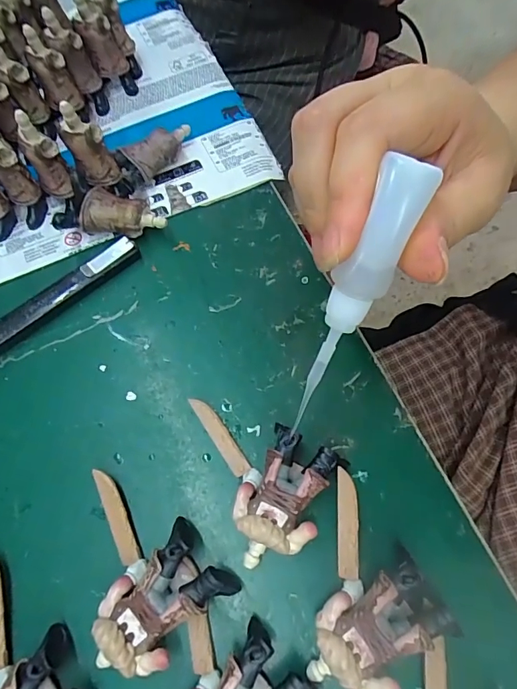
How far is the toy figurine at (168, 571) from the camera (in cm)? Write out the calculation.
Endpoints: (101, 471), (101, 668)
Real size ≈ 8.5 cm
Size in the image = 668 − 471 = 197 px
Focal length ≈ 440 px
Distance = focal length × real size / size in the image = 440 × 8.5 / 197 = 19.0 cm
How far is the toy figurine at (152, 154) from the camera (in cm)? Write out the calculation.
Endpoints: (117, 164), (190, 128)
Real size ≈ 5.3 cm
Size in the image = √((190 − 117)² + (164 − 128)²) = 81 px
Distance = focal length × real size / size in the image = 440 × 5.3 / 81 = 28.8 cm
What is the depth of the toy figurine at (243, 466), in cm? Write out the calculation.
Endpoints: (188, 398), (359, 556)
Real size ≈ 10.8 cm
Size in the image = √((359 − 188)² + (556 − 398)²) = 233 px
Distance = focal length × real size / size in the image = 440 × 10.8 / 233 = 20.4 cm
